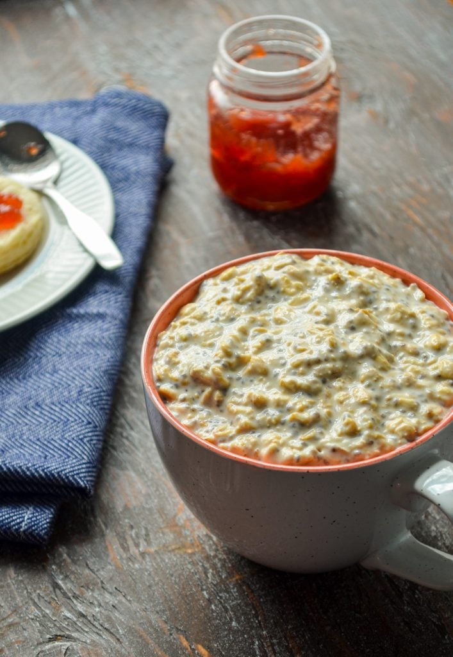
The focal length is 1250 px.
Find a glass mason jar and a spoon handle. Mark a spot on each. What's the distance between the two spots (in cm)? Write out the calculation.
Glass mason jar: at (273, 111), depth ≈ 57.8 cm
Spoon handle: at (87, 231), depth ≈ 57.6 cm
Offset across the image ≈ 10.2 cm
Depth offset = 57.8 - 57.6 = 0.2 cm
Distance = √(offset across the image² + depth offset²) = √(10.2² + 0.2²) = 10.2 cm
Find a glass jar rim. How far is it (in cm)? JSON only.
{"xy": [275, 74], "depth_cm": 56.7}
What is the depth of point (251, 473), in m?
0.41
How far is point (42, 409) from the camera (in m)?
0.51
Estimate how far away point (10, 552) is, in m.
0.47
